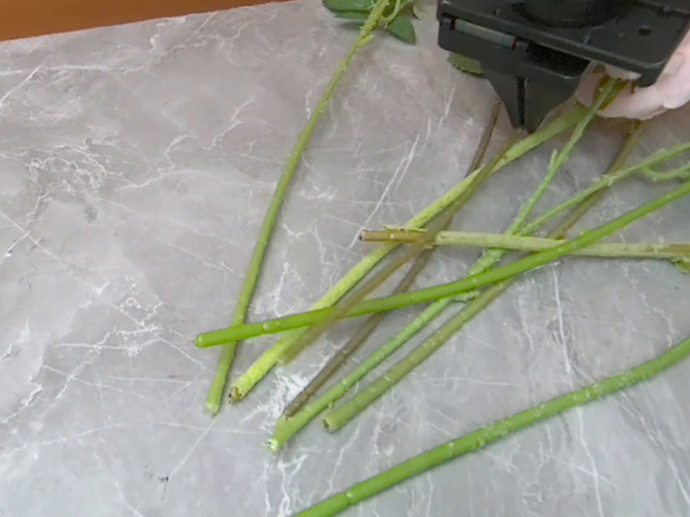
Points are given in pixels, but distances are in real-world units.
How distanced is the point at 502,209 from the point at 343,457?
0.610ft

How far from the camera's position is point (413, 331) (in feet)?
0.942

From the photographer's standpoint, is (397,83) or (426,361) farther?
(397,83)

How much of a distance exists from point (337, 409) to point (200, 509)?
0.066m

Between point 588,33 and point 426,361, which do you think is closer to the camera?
point 426,361

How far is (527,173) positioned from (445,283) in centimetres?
11.6

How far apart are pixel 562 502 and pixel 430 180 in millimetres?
181

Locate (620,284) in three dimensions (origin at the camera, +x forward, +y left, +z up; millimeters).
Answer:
(346, -130, -12)

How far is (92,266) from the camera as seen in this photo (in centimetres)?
27.1

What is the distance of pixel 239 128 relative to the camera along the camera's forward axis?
37.4cm

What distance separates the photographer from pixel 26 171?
306mm

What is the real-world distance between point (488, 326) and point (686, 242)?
0.462ft

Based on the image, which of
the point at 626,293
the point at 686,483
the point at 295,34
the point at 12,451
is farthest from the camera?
the point at 295,34

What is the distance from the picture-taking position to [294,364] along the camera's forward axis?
0.861 feet

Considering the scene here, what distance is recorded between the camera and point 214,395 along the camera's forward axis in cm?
24.1

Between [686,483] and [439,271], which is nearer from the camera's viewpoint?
[686,483]

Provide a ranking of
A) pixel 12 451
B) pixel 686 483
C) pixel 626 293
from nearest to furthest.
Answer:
pixel 12 451, pixel 686 483, pixel 626 293

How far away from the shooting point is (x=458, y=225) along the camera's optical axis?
35.4cm

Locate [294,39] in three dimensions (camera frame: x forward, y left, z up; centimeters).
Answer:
(47.1, 4.3, 16.4)

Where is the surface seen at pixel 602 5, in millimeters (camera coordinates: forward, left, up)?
(298, -106, 104)

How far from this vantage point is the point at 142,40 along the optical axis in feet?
1.411

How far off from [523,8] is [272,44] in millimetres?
209

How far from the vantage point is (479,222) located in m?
0.359
